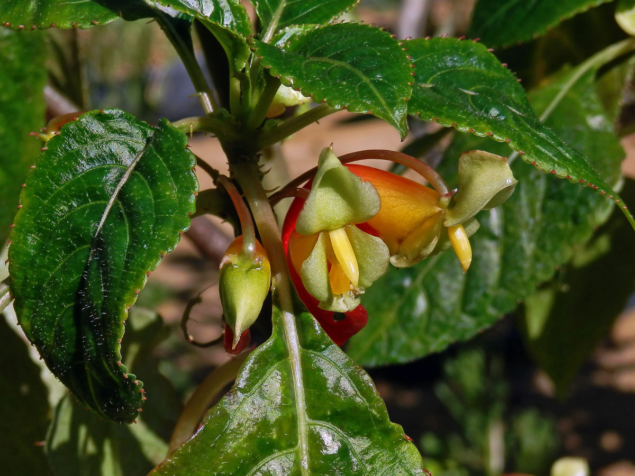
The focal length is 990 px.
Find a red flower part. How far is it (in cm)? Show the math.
Position in the image: (310, 301)
Edge pixels: (287, 212), (345, 340)
Size in the image = sqrt((345 - 287)^2 + (340 - 212)^2) = 141 px
True size ≈ 2.2 cm
Distance = focal length * true size / size in the image = 990 * 2.2 / 141 = 15.4 cm
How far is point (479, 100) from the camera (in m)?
0.152
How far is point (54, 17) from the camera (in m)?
0.153
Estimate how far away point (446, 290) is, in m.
0.227
